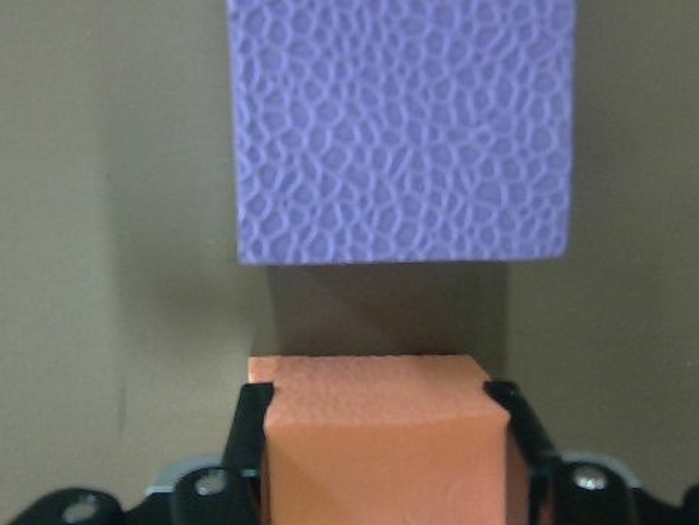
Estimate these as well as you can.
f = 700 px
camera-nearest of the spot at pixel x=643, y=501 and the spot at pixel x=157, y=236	spot at pixel x=643, y=501
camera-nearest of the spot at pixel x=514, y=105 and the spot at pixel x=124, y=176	spot at pixel x=514, y=105
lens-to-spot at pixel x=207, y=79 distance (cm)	17.6
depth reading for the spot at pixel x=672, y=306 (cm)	19.6
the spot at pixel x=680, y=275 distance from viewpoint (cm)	19.5
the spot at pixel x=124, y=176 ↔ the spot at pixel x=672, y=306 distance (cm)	15.3
